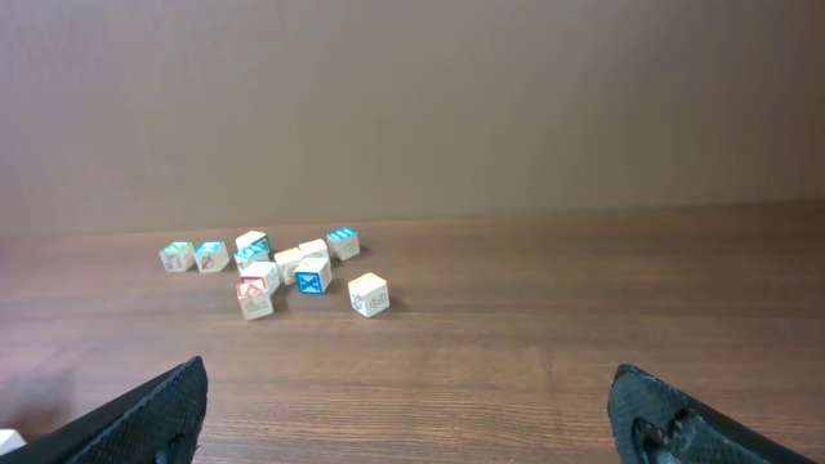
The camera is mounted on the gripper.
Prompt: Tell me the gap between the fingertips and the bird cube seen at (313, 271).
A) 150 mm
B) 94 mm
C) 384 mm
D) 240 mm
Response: C

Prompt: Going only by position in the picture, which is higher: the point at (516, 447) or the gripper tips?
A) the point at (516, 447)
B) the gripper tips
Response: B

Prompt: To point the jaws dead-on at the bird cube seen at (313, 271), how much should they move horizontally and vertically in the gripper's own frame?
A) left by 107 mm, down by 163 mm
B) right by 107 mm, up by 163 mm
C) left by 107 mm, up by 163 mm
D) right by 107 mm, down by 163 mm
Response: A

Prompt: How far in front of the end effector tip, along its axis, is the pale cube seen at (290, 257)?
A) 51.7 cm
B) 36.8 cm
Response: B

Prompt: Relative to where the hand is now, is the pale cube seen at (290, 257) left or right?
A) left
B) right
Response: A

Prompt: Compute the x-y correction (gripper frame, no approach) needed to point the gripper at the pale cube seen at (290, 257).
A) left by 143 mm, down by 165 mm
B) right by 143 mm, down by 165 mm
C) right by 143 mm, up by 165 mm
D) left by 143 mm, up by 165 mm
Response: A

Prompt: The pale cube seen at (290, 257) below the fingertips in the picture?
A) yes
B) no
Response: B

